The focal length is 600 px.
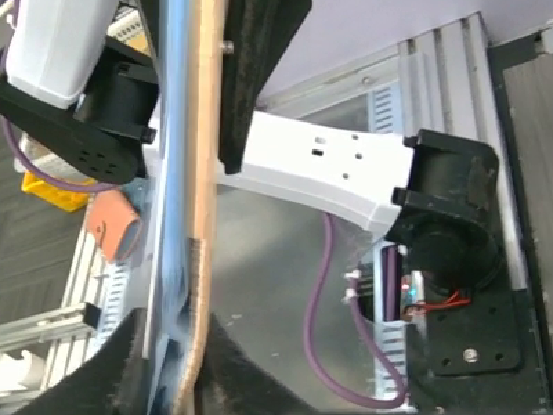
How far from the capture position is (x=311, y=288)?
622 millimetres

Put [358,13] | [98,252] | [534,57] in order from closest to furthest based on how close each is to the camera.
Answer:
1. [534,57]
2. [358,13]
3. [98,252]

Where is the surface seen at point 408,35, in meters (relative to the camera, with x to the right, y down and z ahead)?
(0.150, -0.200, 0.745)

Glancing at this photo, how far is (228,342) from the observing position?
0.113m

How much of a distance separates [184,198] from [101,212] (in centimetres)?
76.2

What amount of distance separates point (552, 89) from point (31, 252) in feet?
7.531

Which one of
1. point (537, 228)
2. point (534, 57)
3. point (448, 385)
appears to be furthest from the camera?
point (534, 57)

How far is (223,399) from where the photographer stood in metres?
0.086

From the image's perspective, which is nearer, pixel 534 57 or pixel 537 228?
pixel 537 228

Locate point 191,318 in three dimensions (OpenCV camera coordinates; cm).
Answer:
(-1.5, 1.9, 10.2)

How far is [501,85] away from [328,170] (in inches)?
11.74

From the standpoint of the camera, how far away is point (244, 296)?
661mm

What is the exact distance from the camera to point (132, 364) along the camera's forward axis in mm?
99

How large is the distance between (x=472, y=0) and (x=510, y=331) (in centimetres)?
38.3

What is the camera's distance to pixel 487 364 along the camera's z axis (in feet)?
1.602

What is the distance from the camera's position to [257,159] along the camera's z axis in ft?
1.462

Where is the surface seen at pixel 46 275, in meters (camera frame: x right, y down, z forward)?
(-0.934, 0.276, 2.310)

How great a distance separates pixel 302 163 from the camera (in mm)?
445

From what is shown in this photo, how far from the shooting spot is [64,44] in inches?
14.24

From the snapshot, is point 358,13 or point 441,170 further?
point 358,13

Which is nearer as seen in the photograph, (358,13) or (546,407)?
(546,407)

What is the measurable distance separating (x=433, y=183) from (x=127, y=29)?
0.417m

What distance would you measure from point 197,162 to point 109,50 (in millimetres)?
375
